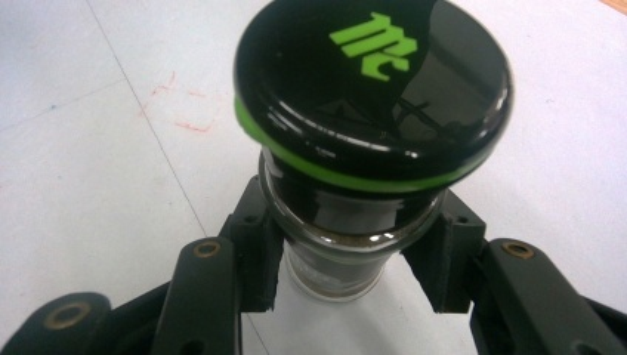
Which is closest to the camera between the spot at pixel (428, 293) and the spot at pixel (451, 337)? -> The spot at pixel (428, 293) sits closer.
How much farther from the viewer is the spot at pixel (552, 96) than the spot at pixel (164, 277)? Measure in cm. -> The gap is 4.5 cm.
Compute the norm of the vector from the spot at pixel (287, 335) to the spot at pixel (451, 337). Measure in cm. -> They're about 6.4 cm apart.
